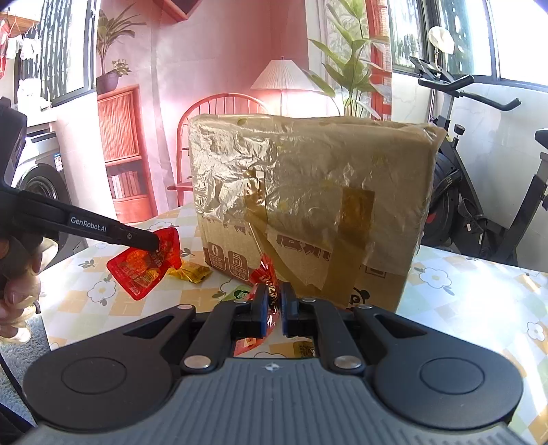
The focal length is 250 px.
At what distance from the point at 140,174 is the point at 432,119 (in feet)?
4.328

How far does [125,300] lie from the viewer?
0.320 meters

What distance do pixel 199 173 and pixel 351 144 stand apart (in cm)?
20.4

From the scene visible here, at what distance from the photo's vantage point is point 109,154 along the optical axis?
0.842 metres

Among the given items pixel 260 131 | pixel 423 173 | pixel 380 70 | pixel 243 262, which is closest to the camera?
pixel 423 173

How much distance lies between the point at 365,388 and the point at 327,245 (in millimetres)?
195

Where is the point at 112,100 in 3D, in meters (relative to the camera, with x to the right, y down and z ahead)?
(-0.617, -0.487, 0.753)

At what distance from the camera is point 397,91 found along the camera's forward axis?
1174 mm

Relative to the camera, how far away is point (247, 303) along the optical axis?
0.095 meters

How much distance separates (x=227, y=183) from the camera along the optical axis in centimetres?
28.8

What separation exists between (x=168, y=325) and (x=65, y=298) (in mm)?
402

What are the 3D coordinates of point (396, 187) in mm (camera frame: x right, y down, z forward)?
(96, -31, 180)

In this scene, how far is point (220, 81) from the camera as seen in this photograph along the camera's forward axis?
0.805m

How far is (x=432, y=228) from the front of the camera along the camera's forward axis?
107.0 cm

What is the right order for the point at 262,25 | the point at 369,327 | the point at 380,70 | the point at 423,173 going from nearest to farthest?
the point at 369,327 → the point at 423,173 → the point at 262,25 → the point at 380,70

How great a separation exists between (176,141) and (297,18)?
0.666 metres

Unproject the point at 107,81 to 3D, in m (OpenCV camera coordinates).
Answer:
(-0.640, -0.561, 0.714)

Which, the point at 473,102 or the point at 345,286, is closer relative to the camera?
the point at 345,286

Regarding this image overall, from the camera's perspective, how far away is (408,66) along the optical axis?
3.933ft

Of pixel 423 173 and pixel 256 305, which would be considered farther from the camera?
pixel 423 173

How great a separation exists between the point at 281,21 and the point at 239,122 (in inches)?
32.45

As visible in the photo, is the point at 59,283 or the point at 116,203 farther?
the point at 116,203

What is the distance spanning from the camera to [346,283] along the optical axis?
8.16 inches
